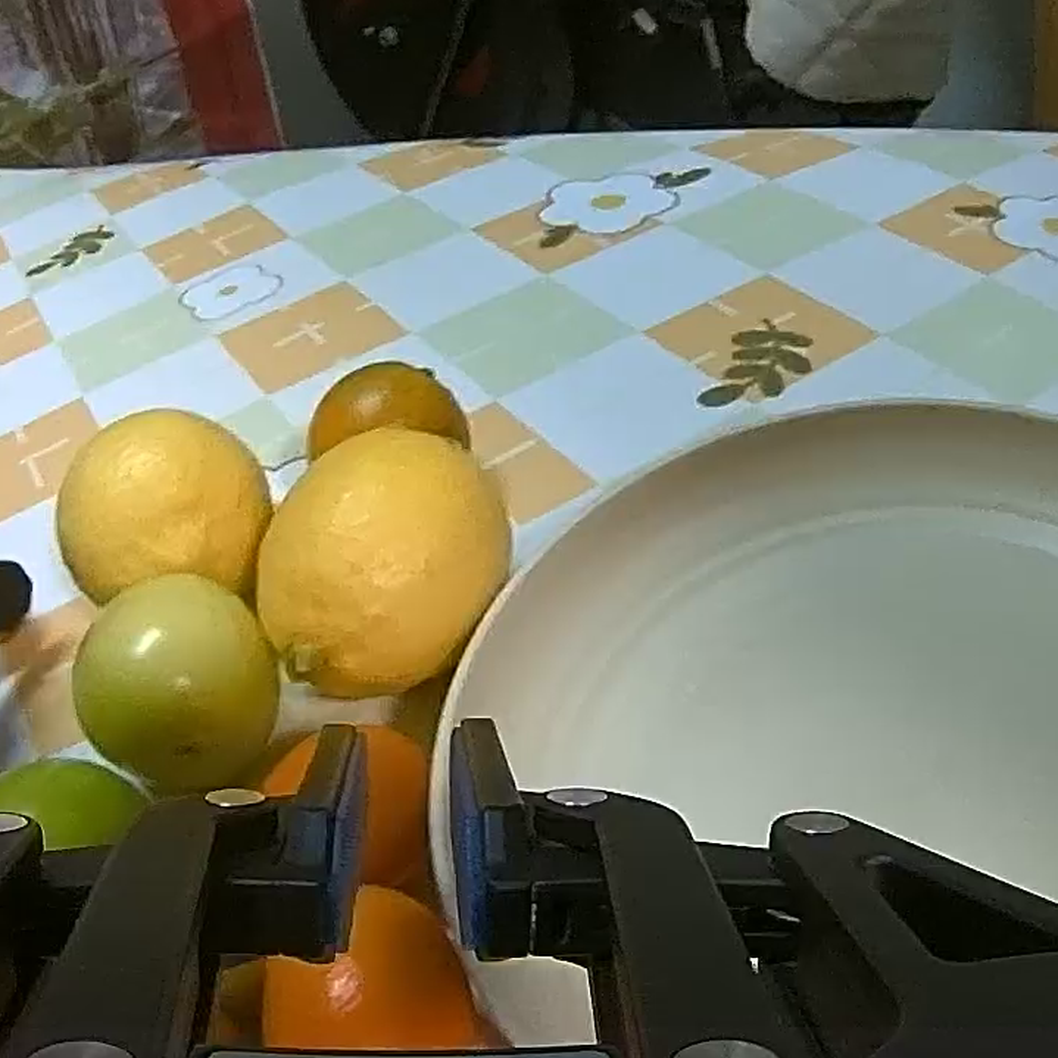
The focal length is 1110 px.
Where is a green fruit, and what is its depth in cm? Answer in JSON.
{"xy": [174, 673], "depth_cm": 23.1}
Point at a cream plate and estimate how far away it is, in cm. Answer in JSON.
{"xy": [991, 633], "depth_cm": 22.4}
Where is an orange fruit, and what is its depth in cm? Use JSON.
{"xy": [395, 992], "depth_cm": 17.2}
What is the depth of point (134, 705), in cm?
23.1
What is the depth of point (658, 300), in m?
0.37
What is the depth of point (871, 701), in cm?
22.3
